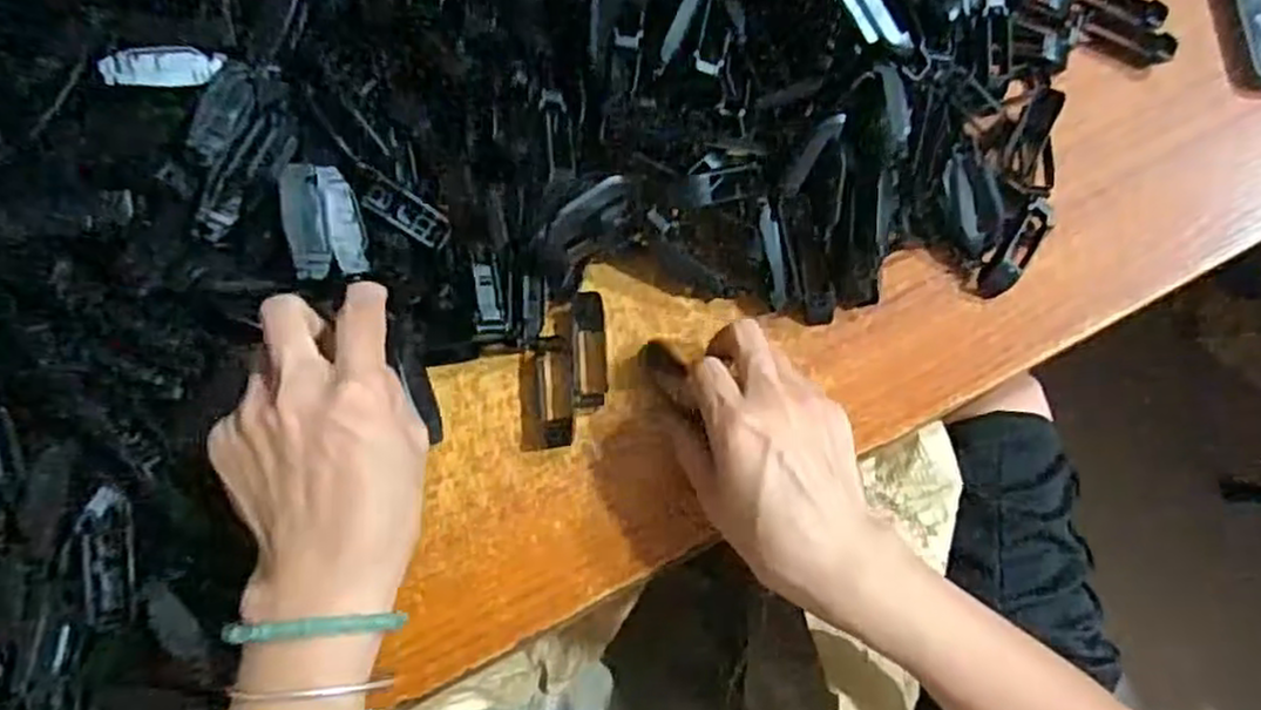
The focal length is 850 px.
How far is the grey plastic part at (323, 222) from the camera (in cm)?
36.8
